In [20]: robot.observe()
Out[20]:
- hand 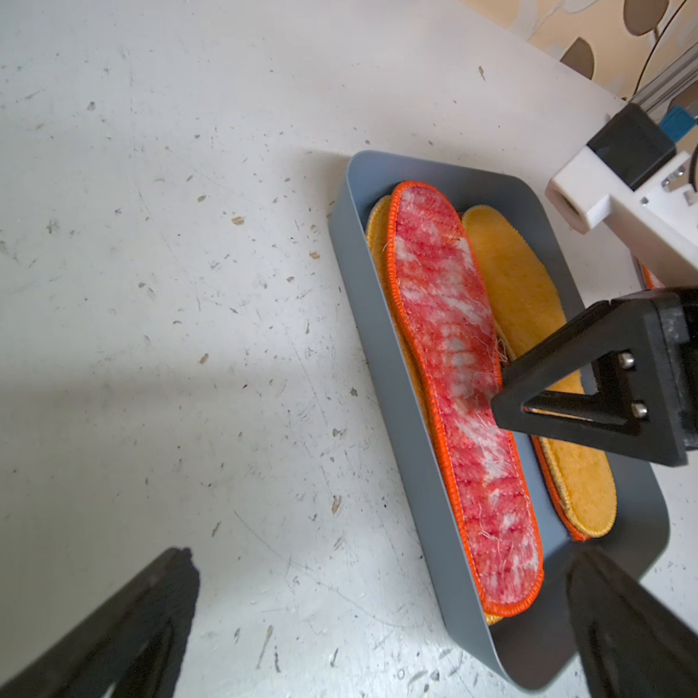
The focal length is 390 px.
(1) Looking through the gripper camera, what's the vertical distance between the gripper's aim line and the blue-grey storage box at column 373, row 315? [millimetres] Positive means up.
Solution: 7
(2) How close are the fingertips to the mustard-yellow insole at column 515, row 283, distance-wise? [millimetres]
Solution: 231
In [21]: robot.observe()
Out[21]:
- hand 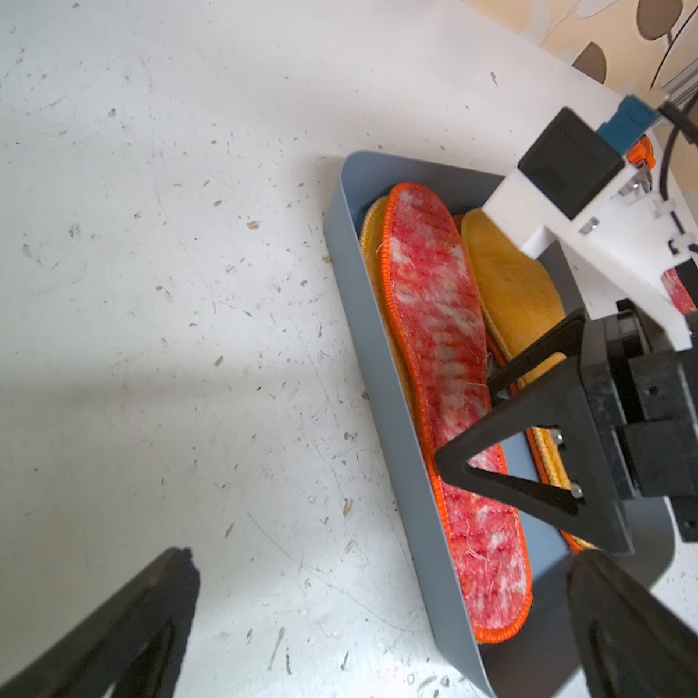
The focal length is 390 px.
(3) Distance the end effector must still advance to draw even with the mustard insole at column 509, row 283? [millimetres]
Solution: 206
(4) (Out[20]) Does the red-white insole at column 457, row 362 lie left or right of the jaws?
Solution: right
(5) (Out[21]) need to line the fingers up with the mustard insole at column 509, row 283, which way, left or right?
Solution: right
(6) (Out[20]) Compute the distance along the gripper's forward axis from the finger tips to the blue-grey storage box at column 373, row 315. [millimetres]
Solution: 132
